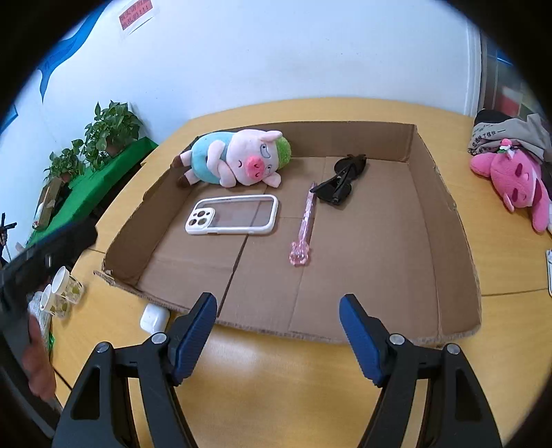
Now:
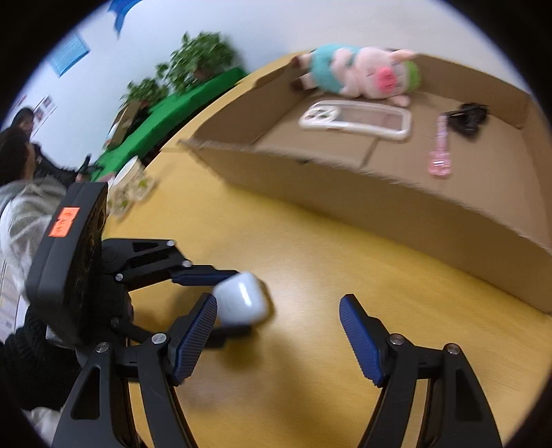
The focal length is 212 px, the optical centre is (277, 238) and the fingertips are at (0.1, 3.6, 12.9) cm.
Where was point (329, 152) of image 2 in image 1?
[208, 258]
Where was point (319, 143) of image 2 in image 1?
[202, 249]
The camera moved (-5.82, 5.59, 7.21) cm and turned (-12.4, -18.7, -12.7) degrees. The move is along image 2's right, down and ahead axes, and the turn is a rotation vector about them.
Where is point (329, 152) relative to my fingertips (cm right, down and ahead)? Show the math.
Same point in image 1: (208, 258)
Lens distortion: too large to triangulate
Estimated depth ≈ 23.0 cm
Right of the camera ≈ 6.1 cm
Down from the camera ≈ -10.2 cm
From the fingertips = (right, down, depth) - fingertips = (6.1, -10.2, 23.0) - (0.1, 3.6, 12.9) = (6.0, -13.8, 10.1) cm
If I closed now, would that point be between the fingertips? no
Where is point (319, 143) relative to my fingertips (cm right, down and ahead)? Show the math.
Same point in image 1: (202, 249)
Lens distortion: too large to triangulate
Estimated depth ≈ 24.4 cm
Right of the camera ≈ 5.3 cm
Down from the camera ≈ -12.0 cm
From the fingertips = (right, down, depth) - fingertips = (5.3, -12.0, 24.4) - (0.1, 3.6, 12.9) = (5.2, -15.6, 11.5) cm
If I closed now, would that point be between the fingertips? no
